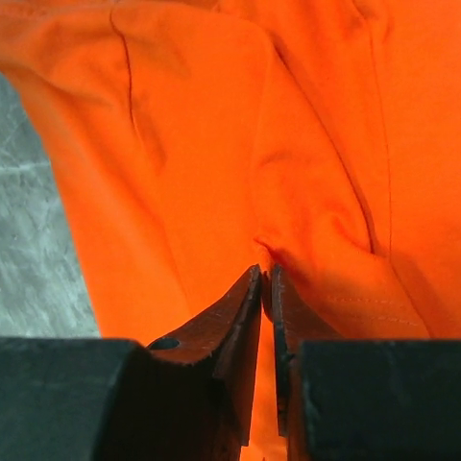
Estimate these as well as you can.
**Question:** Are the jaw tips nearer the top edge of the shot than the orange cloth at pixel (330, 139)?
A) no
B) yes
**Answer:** A)

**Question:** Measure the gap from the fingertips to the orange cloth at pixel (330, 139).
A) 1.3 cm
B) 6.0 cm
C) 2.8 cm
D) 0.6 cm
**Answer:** B)

